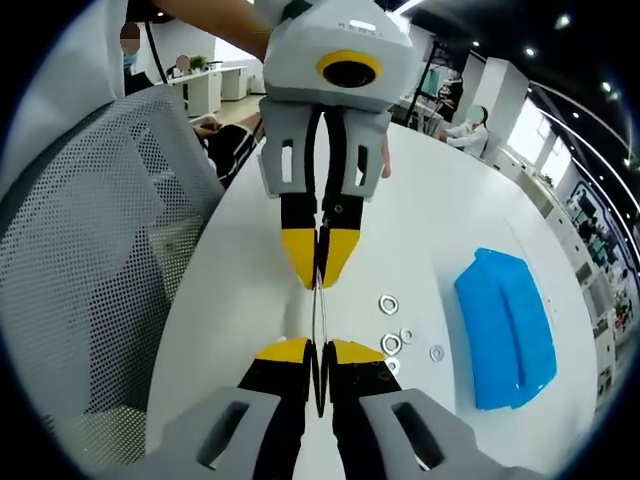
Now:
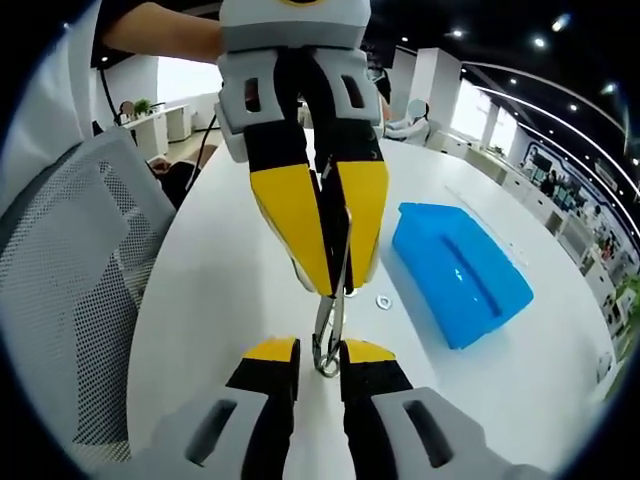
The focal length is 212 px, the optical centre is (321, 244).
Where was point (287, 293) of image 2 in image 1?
[347, 332]
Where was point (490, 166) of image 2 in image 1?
[538, 195]
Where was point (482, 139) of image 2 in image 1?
[535, 164]
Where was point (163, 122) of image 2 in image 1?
[218, 80]
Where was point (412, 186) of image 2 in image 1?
[477, 213]
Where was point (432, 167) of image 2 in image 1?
[494, 191]
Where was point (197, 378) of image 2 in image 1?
hidden
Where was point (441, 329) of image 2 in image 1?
[475, 388]
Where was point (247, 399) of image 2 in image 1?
on the gripper
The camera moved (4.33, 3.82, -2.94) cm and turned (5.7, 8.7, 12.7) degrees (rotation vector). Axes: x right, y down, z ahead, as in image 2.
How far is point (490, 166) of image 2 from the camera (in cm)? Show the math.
In image 1: (538, 195)
Lens distortion: too large to triangulate
Depth ≈ 217.5 cm
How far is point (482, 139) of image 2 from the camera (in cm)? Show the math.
In image 1: (535, 164)
Lens distortion: too large to triangulate
Depth ≈ 370.0 cm
